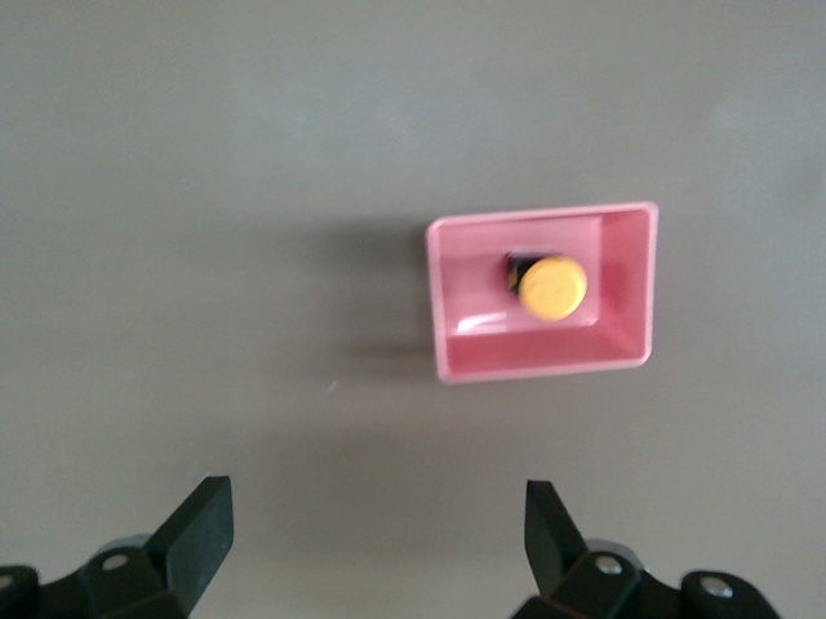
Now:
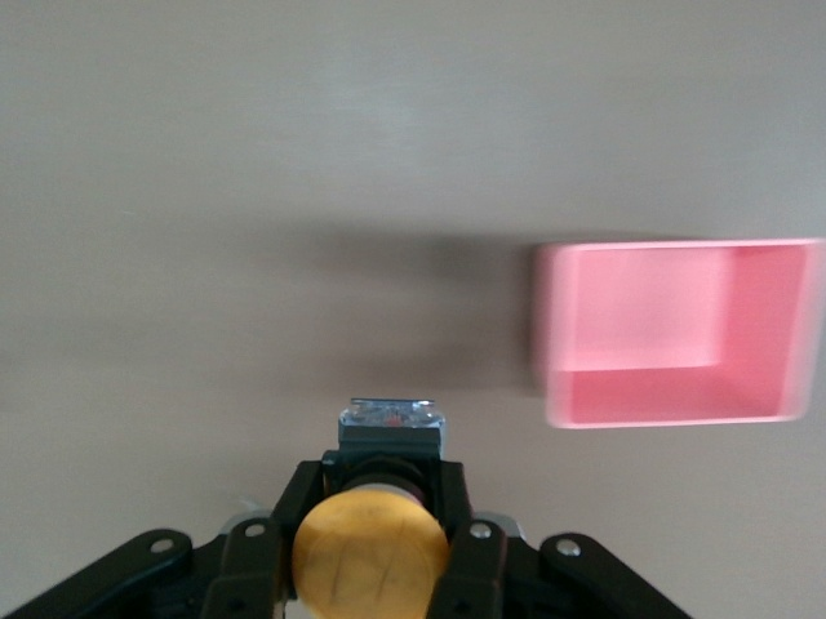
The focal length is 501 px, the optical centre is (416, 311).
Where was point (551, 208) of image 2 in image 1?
[433, 193]
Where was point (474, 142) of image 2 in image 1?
[359, 139]
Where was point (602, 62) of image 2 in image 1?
[464, 62]
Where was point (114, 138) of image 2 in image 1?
[43, 154]
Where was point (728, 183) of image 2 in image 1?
[589, 162]
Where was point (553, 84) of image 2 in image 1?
[423, 84]
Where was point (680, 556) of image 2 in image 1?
[585, 500]
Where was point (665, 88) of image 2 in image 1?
[523, 81]
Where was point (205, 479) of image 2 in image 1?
[152, 452]
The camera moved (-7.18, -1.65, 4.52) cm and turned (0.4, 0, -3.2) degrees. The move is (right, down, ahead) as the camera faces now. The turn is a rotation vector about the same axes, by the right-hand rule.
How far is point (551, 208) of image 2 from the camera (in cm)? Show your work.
Match in image 1: (433, 193)
Lens distortion: small
Corrected for the turn = (433, 193) rotated by (-0.4, 0, 3.2) degrees = (439, 198)
Disparity in x = 439 − 551 = -112 px
Pixels from centre = 439 − 416 = 23 px
Depth = (focal length × move right − pixels from centre × move ahead) ÷ disparity = (501 × (-7.18) − 23 × 4.52) ÷ (-112) = (-3597.18 − 103.96) ÷ (-112) = -3701.14 ÷ (-112) = 33.0 cm
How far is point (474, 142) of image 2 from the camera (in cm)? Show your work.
Match in image 1: (359, 139)
Lens distortion: small
Corrected for the turn = (359, 139) rotated by (-0.4, 0, 3.2) degrees = (369, 140)
Disparity in x = 369 − 474 = -105 px
Pixels from centre = 369 − 416 = -47 px
Depth = (focal length × move right − pixels from centre × move ahead) ÷ disparity = (501 × (-7.18) − (-47) × 4.52) ÷ (-105) = (-3597.18 − (-212.44)) ÷ (-105) = -3384.74 ÷ (-105) = 32.2 cm
